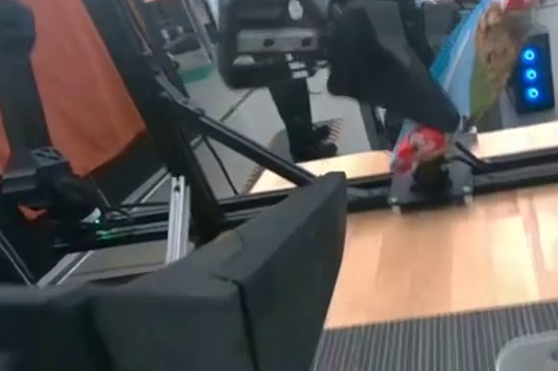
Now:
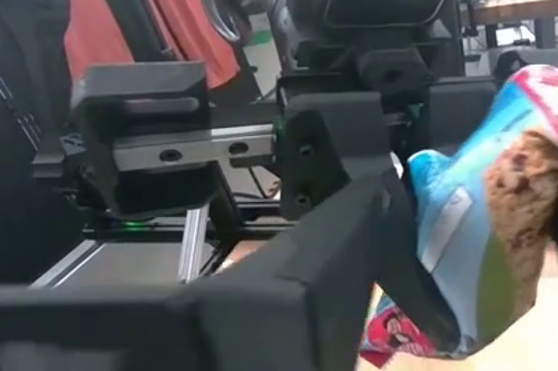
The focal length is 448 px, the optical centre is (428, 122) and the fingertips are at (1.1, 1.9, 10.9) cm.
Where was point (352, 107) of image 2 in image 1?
[383, 7]
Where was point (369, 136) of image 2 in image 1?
[393, 25]
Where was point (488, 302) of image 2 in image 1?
[475, 94]
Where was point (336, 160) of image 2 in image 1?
[374, 39]
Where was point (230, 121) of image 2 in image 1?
[297, 25]
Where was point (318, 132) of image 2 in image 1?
[362, 23]
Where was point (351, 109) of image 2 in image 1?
[382, 8]
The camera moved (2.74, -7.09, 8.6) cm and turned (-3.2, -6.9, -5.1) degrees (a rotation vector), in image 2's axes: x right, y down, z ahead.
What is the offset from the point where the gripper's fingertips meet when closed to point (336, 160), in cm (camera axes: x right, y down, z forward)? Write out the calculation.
Same point in image 1: (374, 39)
Lens distortion: small
Without the rotation = (374, 39) rotated by (3.2, 6.9, 5.1) degrees = (437, 11)
Disparity in y = 11 - 160 = -149 px
Pixels from centre = 11 - 122 = -111 px
Depth = (focal length × move down - pixels from centre × move ahead) / disparity = (448 × (-7.09) - (-111) × 8.6) / (-149) = (-3176.32 - (-954.6)) / (-149) = -2221.72 / (-149) = 14.9 cm
Right of the camera = (x - centre x) × depth / focal length = (336 - 428) × 14.9 / 448 = -3.1 cm
Down from the camera = (y - centre y) × depth / focal length = (160 - 122) × 14.9 / 448 = 1.3 cm
Offset = (right, down, depth) - fingertips = (-3.1, 1.3, 14.9) - (1.1, 1.9, 10.9) = (-4.2, -0.6, 4.0) cm
Between the fingers? no
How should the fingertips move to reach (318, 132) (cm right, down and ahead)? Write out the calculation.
Same point in image 1: (362, 23)
Lens distortion: small
Without the rotation = (362, 23) rotated by (3.2, 6.9, 5.1) degrees = (426, -6)
Disparity in y = -6 - 132 = -138 px
Pixels from centre = -6 - 122 = -128 px
Depth = (focal length × move down - pixels from centre × move ahead) / disparity = (448 × (-7.09) - (-128) × 8.6) / (-138) = (-3176.32 - (-1100.8)) / (-138) = -2075.52 / (-138) = 15.0 cm
Right of the camera = (x - centre x) × depth / focal length = (318 - 428) × 15.0 / 448 = -3.7 cm
Down from the camera = (y - centre y) × depth / focal length = (132 - 122) × 15.0 / 448 = 0.3 cm
Offset = (right, down, depth) - fingertips = (-3.7, 0.3, 15.0) - (1.1, 1.9, 10.9) = (-4.8, -1.6, 4.1) cm
Between the fingers? no
